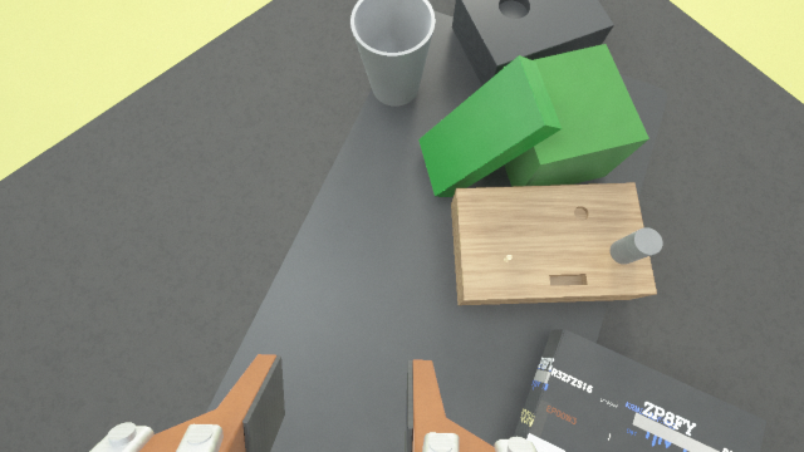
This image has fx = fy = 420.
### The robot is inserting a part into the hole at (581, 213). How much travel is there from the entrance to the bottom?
0.5 centimeters

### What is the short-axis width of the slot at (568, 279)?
0.9 centimeters

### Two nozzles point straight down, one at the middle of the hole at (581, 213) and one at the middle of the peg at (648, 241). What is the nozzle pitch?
4.5 centimeters

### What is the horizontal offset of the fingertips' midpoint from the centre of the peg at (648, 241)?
21.5 centimeters

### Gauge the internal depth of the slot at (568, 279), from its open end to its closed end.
1.0 centimeters

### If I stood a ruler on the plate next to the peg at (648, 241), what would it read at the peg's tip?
3.9 centimeters

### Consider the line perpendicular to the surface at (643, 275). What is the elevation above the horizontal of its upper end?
90 degrees

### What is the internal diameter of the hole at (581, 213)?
1.2 centimeters

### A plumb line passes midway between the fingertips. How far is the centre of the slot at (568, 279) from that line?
16.2 centimeters

